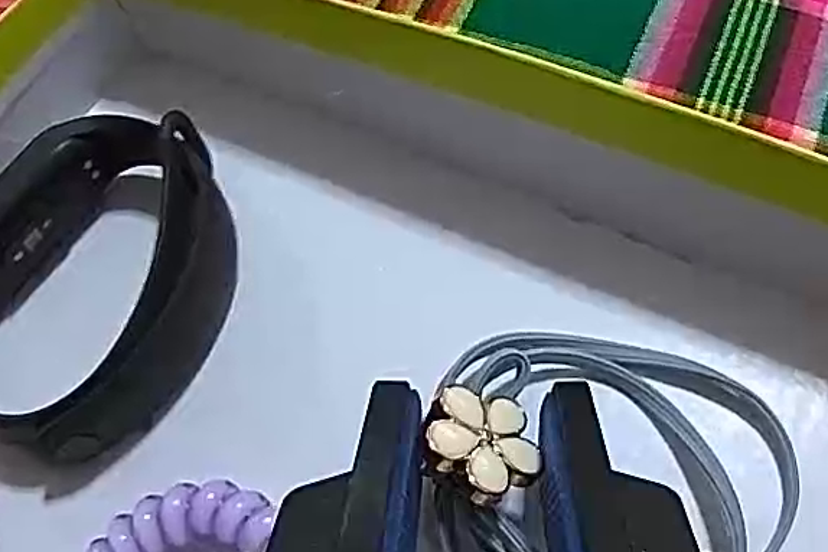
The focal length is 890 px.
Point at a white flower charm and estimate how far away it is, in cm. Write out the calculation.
Location: (475, 441)
Edge pixels: (466, 494), (501, 399)
Size in pixels = √((501 - 466)² + (494 - 399)²) = 101 px
True size ≈ 1.4 cm
Depth = focal length · true size / size in pixels = 890 · 1.4 / 101 = 12.3 cm
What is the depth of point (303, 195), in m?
0.162
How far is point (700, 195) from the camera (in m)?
0.133
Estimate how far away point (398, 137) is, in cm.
16.0
